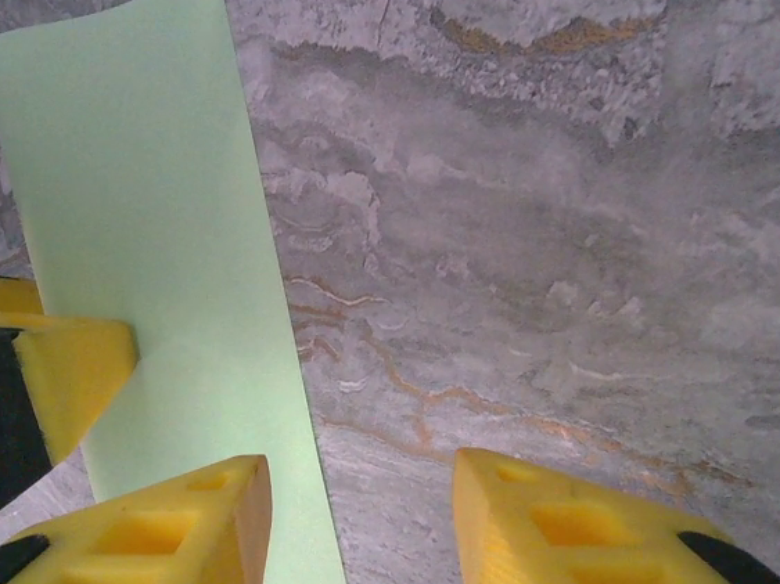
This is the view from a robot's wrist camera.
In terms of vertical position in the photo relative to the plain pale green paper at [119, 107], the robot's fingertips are further down.
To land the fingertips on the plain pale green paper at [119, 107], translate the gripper 71 mm to the left, 48 mm up and 98 mm forward.
